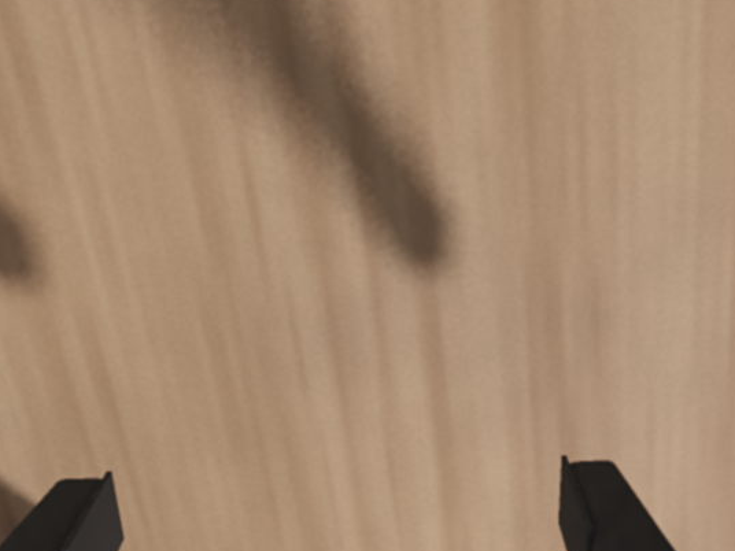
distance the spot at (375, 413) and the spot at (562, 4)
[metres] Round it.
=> 0.08 m.
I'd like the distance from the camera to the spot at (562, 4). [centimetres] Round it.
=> 12 cm.
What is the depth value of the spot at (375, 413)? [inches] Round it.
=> 6 in.
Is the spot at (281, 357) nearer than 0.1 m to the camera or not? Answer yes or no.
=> No.
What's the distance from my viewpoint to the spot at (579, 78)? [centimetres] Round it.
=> 12 cm.
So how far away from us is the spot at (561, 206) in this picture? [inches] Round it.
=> 5 in.
